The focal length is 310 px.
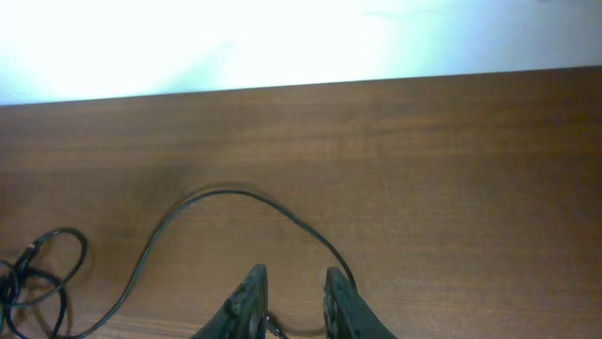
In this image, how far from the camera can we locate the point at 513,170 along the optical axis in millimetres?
428

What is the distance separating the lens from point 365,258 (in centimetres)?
40.8

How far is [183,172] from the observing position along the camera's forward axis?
1.647 feet

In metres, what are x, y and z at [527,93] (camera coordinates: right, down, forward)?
(0.360, -0.118, 0.475)

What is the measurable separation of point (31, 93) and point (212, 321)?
0.758 meters

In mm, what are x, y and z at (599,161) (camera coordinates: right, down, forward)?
(416, -10, 418)

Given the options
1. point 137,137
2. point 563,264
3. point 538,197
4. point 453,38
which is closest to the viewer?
point 563,264

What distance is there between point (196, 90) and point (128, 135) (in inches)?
5.73

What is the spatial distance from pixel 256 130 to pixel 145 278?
0.918 feet

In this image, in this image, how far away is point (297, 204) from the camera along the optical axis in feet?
1.485

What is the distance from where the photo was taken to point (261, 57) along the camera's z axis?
48.9 centimetres

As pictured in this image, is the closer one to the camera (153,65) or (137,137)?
(153,65)

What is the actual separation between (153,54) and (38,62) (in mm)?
211

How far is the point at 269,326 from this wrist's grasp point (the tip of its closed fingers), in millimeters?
340

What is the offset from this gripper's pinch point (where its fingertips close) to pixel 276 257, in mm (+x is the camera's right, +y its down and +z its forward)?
(-31, 89, 330)

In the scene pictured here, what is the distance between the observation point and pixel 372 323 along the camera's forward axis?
0.198ft

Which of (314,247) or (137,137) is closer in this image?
(314,247)

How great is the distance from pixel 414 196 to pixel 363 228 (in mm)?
86

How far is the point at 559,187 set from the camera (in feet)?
1.348

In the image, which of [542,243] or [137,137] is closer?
[542,243]

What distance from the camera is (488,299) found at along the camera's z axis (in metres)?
0.368

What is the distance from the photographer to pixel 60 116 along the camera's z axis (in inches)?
23.39

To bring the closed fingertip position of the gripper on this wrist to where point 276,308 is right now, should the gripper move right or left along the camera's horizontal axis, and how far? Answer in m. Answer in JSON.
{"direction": "left", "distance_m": 0.029}

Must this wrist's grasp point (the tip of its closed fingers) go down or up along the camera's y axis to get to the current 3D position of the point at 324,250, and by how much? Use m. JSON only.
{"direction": "down", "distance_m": 0.078}

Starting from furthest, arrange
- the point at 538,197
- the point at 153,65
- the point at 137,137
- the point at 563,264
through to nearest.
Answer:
the point at 137,137 > the point at 153,65 > the point at 538,197 > the point at 563,264

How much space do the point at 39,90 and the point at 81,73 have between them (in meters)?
0.128

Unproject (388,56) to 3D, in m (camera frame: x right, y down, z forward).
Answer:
(0.142, -0.176, 0.476)
